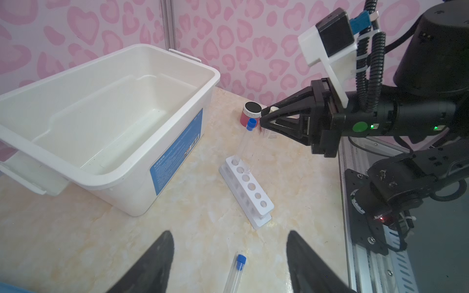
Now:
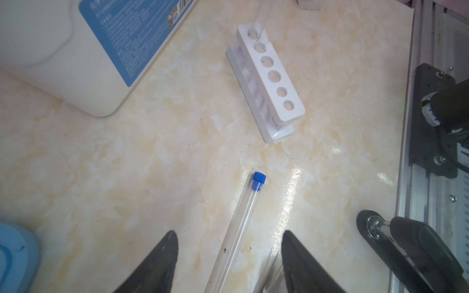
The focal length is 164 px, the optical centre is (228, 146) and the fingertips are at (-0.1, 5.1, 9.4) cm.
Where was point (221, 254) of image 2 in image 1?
out of view
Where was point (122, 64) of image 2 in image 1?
[157, 185]
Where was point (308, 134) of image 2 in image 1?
[275, 223]
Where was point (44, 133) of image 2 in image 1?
[97, 229]
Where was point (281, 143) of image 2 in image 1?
[256, 231]
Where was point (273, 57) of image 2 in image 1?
[249, 174]
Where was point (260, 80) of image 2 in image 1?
[243, 190]
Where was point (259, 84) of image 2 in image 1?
[243, 191]
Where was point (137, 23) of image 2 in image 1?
[170, 163]
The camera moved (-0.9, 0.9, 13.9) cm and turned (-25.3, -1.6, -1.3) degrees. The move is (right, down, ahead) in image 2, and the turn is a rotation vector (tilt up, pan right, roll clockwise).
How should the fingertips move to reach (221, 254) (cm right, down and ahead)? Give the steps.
In image 1: out of view, so can't triangulate
Estimated depth ≈ 19.0 cm
Right of the camera ≈ -0.8 cm
Down from the camera ≈ 11.8 cm
Offset = (right, down, depth) − fingertips = (-0.8, 11.8, 19.0) − (-0.1, 5.1, 9.4) = (-0.7, 6.7, 9.6) cm
Between the fingers? no
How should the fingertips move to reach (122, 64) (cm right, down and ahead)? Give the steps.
In image 1: (157, 185)
Lens distortion: small, but non-square pixels can throw off triangulation
Estimated depth ≈ 18.2 cm
Right of the camera ≈ -11.8 cm
Down from the camera ≈ -8.5 cm
Offset = (right, down, depth) − fingertips = (-11.8, -8.5, 18.2) − (-0.1, 5.1, 9.4) = (-11.7, -13.6, 8.8) cm
Between the fingers? no
